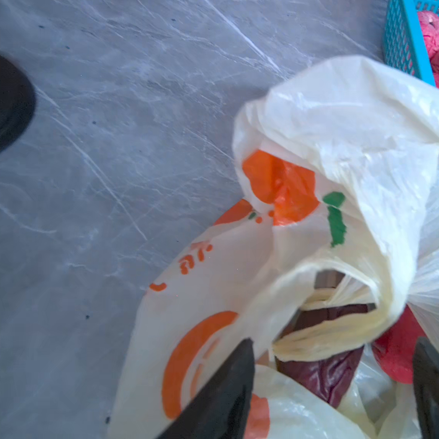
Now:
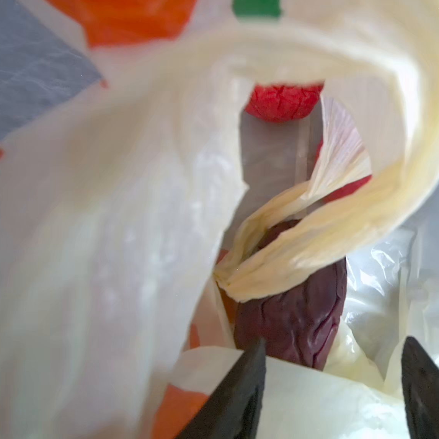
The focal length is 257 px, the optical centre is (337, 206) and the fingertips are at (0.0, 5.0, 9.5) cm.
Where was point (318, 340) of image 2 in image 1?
[334, 377]
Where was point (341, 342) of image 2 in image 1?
[351, 392]
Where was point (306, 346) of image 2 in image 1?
[326, 379]
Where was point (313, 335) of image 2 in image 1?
[331, 373]
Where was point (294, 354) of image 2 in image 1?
[316, 384]
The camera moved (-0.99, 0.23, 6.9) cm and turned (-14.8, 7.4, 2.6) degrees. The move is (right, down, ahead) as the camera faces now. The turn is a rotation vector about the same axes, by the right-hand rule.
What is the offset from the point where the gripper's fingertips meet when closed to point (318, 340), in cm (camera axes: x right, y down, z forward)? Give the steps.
Match in image 1: (334, 377)
Lens distortion: small, but non-square pixels can throw off triangulation
Estimated depth ≈ 13.0 cm
Right of the camera ≈ -0.9 cm
Down from the camera ≈ 6.4 cm
Offset = (right, down, depth) − fingertips = (-0.9, 6.4, 13.0) − (0.0, 5.0, 9.5) = (-0.9, 1.4, 3.5) cm
Between the fingers? no
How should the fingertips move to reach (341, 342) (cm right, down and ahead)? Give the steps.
Match in image 1: (351, 392)
Lens distortion: small, but non-square pixels can throw off triangulation
Estimated depth ≈ 17.7 cm
Right of the camera ≈ 0.3 cm
Down from the camera ≈ 8.8 cm
Offset = (right, down, depth) − fingertips = (0.3, 8.8, 17.7) − (0.0, 5.0, 9.5) = (0.3, 3.8, 8.2) cm
Between the fingers? no
